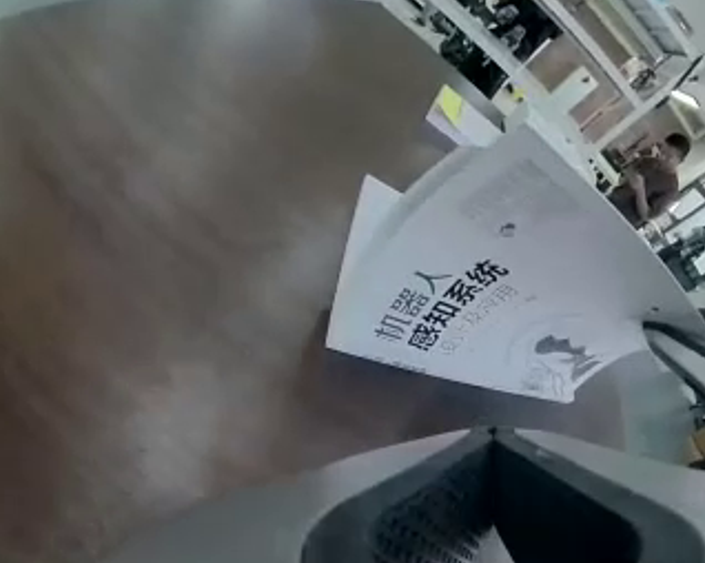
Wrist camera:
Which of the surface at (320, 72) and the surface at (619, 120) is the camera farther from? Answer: the surface at (619, 120)
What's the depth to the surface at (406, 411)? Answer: 0.226 metres
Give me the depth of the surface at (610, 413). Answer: 0.317 metres
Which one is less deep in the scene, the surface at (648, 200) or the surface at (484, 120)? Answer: the surface at (484, 120)
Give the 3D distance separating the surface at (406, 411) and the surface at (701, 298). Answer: 0.234 metres
